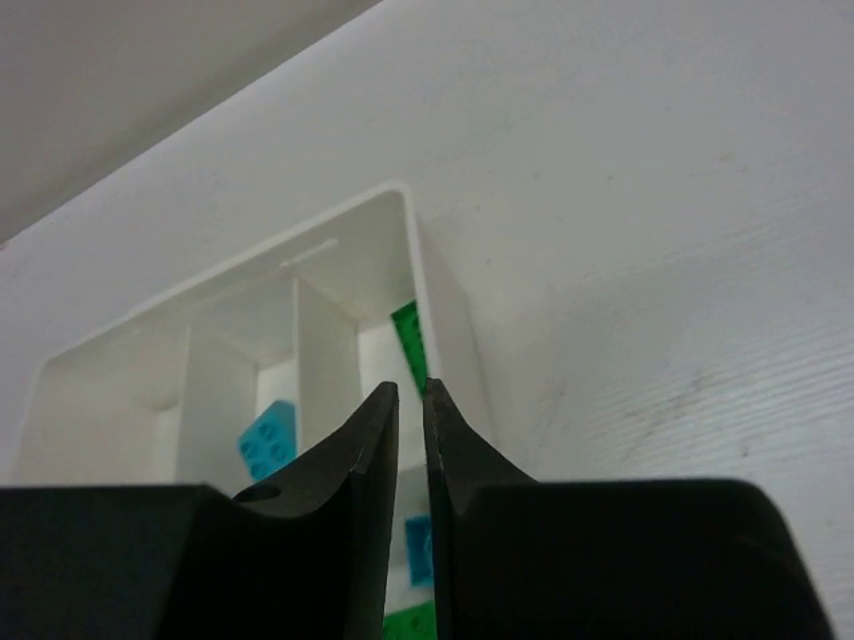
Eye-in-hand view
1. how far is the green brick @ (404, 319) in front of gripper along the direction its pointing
Roughly 0.122 m ahead of the tips.
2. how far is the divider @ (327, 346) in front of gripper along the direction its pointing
Roughly 0.106 m ahead of the tips.
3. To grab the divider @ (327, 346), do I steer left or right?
Easy: left.
